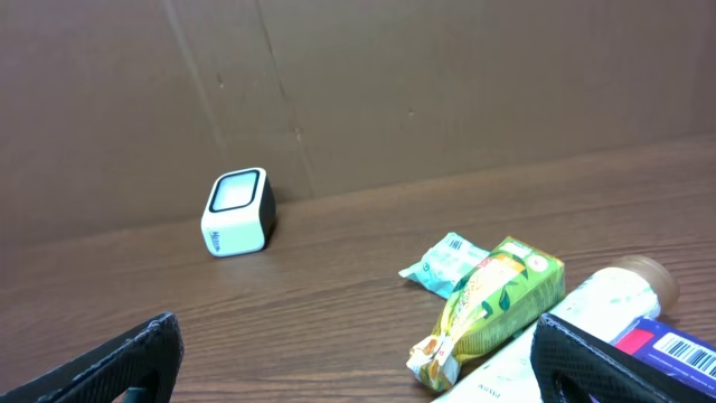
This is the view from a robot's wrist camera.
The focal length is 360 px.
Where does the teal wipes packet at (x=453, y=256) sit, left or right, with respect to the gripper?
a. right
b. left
a. right
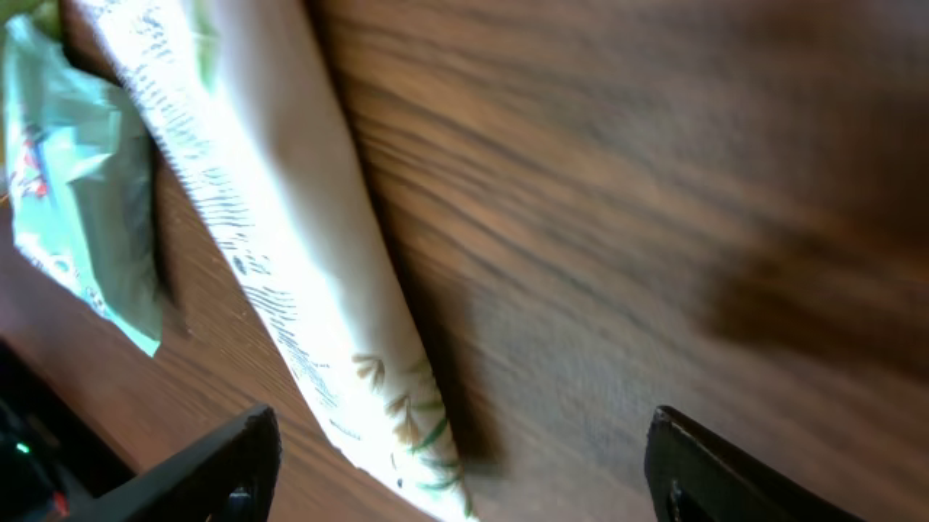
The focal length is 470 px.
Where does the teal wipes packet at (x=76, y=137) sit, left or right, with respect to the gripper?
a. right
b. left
b. left
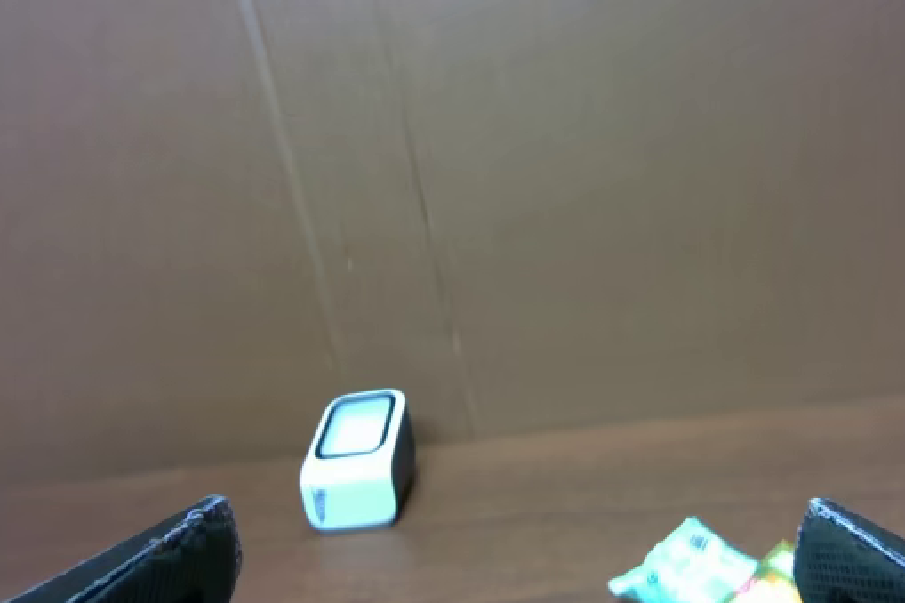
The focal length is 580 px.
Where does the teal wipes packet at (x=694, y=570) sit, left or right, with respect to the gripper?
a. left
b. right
b. right
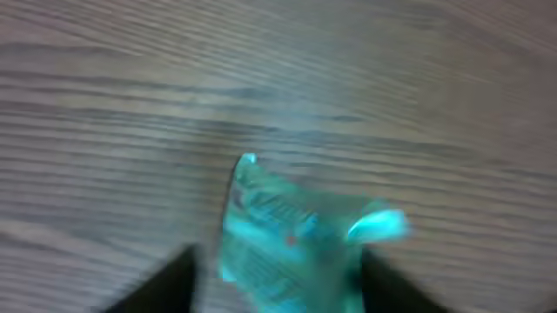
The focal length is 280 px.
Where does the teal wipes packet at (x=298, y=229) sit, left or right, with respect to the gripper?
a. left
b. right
b. right
